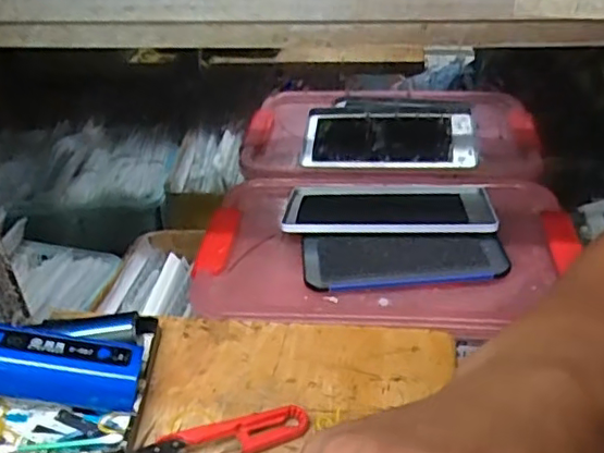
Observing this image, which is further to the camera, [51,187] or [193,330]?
[51,187]

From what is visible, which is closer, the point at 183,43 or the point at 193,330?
the point at 183,43

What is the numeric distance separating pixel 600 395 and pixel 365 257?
0.317 metres

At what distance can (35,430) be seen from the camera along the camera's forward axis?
1.204ft

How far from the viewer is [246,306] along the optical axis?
19.31 inches

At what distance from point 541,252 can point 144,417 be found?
344 mm

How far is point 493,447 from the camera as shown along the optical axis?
0.569 feet

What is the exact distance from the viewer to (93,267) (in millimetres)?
639

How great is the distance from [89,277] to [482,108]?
456 mm

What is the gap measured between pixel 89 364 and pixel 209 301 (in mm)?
155

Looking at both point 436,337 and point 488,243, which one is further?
point 488,243

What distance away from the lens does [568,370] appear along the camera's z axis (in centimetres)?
21.2

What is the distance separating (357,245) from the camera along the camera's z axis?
53.4cm

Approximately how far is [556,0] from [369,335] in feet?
0.744

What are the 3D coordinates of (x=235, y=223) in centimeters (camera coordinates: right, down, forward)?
(-6.1, -0.2, 58.2)

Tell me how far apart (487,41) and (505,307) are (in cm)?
23.6

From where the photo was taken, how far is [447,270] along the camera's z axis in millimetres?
504

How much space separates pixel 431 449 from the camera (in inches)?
6.73

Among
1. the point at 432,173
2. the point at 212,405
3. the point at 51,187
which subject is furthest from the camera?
the point at 51,187

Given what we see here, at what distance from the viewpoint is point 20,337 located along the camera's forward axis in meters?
0.355

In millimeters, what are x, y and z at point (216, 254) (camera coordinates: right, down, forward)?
(-73, 24, 543)

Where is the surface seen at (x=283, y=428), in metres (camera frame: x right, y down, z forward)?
(-0.010, 0.114, 0.356)

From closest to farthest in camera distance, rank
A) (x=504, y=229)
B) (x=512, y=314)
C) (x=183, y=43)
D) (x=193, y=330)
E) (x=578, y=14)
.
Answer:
(x=578, y=14), (x=183, y=43), (x=193, y=330), (x=512, y=314), (x=504, y=229)
